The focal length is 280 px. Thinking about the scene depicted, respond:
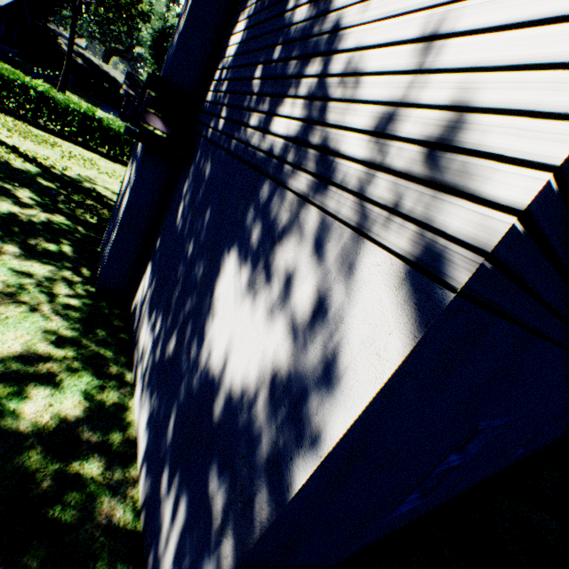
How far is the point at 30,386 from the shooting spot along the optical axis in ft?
11.4

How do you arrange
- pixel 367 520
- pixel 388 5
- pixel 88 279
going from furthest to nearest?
1. pixel 88 279
2. pixel 367 520
3. pixel 388 5

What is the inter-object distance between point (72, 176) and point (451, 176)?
42.6ft

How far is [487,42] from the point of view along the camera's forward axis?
1.23 metres

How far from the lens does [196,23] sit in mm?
4539

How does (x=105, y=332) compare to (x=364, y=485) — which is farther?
(x=105, y=332)

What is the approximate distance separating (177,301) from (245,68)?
119 inches

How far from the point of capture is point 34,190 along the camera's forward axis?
7.95 meters

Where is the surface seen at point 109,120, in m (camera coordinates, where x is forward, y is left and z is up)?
(15.38, 9.44, 8.86)

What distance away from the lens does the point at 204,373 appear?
101 inches

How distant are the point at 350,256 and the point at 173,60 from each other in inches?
203

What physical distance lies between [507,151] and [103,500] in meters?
4.21

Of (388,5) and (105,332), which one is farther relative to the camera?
(105,332)

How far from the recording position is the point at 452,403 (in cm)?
190

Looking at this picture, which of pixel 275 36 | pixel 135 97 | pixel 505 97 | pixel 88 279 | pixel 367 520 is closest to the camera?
pixel 505 97

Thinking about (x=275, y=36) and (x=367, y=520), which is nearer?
(x=367, y=520)

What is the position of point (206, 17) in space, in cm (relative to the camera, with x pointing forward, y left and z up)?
(455, 124, 427)

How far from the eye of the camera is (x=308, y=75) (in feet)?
7.68

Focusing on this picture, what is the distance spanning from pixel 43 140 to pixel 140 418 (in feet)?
48.0

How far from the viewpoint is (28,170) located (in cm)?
896

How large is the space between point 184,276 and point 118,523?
259 centimetres

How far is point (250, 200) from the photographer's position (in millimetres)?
2637

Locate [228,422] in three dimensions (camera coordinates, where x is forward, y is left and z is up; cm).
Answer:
(210, 42, -102)
